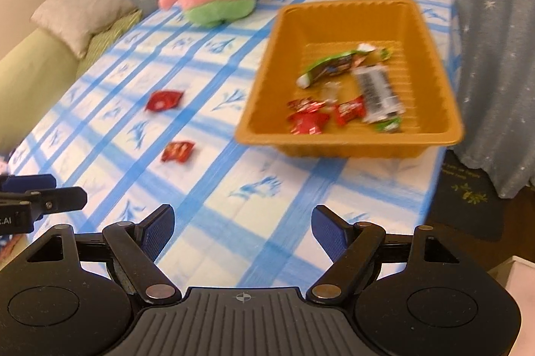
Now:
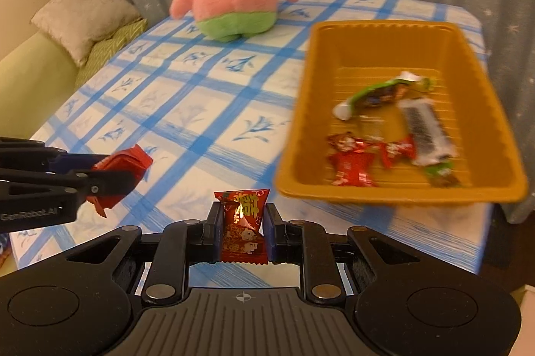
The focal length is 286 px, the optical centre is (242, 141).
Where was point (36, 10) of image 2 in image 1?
[35, 7]
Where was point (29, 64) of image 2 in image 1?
[31, 59]
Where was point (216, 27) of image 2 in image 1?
[200, 15]
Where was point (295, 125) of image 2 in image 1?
[254, 90]
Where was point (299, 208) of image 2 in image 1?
[263, 161]
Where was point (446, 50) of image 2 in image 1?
[404, 23]
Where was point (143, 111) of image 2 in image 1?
[138, 91]
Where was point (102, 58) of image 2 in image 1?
[101, 49]
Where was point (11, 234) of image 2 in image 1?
hidden
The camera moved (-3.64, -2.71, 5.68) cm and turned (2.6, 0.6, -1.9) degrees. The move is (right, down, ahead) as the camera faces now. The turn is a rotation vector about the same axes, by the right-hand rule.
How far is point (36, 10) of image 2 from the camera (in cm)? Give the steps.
Match in image 1: (35, 7)
Lens distortion: too large to triangulate
Estimated depth ≈ 117.7 cm
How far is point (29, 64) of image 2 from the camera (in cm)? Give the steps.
Match in image 1: (31, 59)
Lens distortion: too large to triangulate
Estimated depth ≈ 106.5 cm
